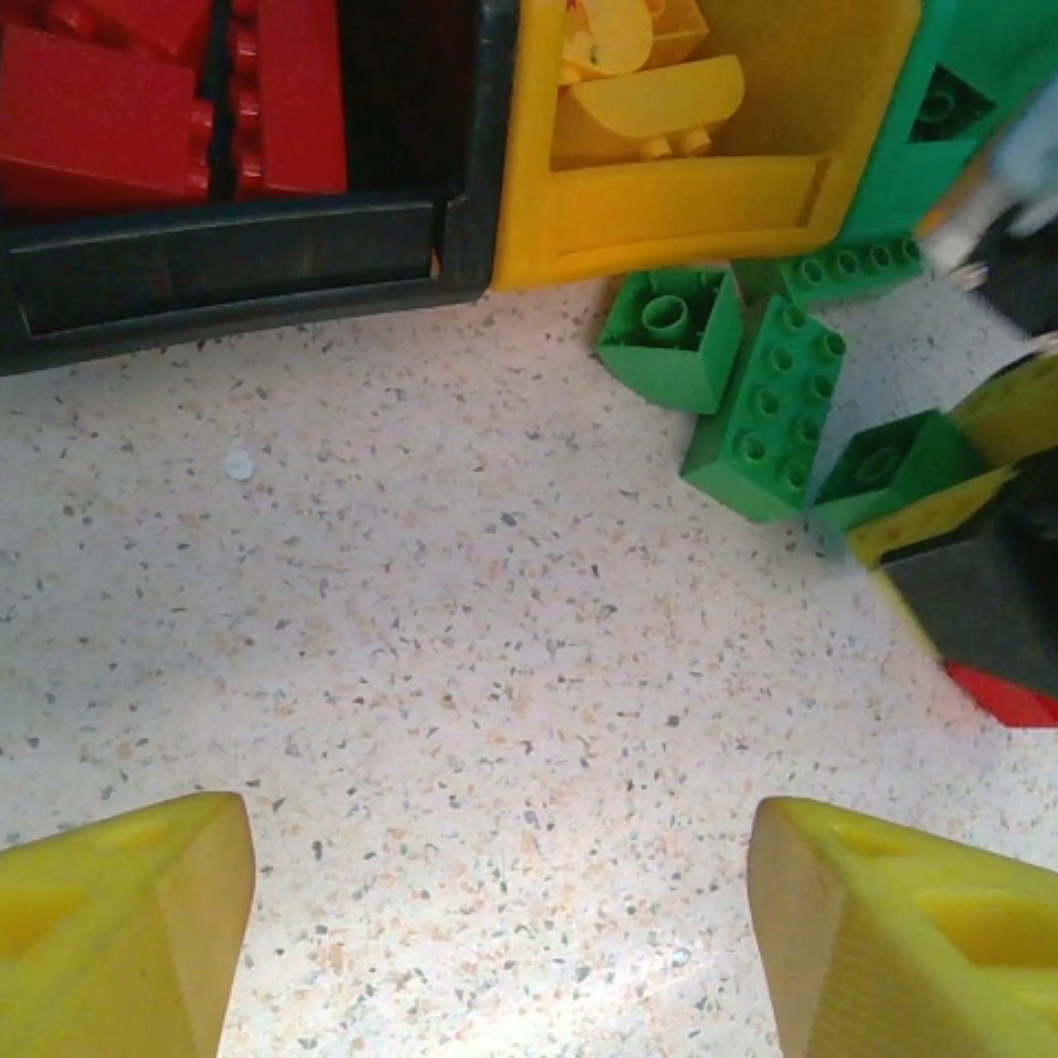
Q: What's the minimum gripper opening that fits around the small green lego @ (754, 450)?
[a] 3.2 cm [b] 5.3 cm [c] 8.9 cm
A: a
Q: i need the depth for the small green lego @ (754, 450)
[a] 12.0 cm [b] 24.9 cm
A: b
Q: How far off is the yellow bin from whoever took this picture?
[a] 117.7 cm [b] 69.4 cm [c] 24.1 cm [d] 40.9 cm
A: c
